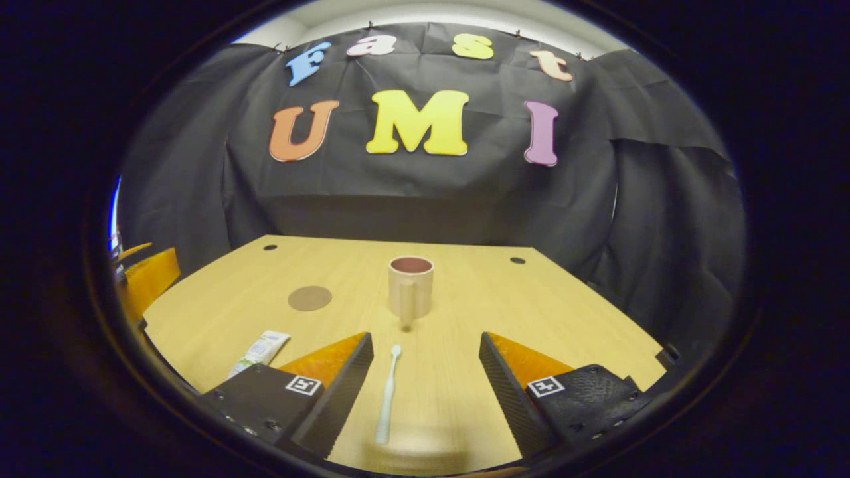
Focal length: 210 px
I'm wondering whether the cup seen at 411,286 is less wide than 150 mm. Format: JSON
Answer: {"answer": true}
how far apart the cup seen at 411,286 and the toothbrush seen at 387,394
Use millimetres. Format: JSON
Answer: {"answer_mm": 171}
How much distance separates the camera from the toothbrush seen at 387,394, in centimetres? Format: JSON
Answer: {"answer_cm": 18.3}
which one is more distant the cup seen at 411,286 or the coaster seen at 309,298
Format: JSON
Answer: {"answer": "coaster"}
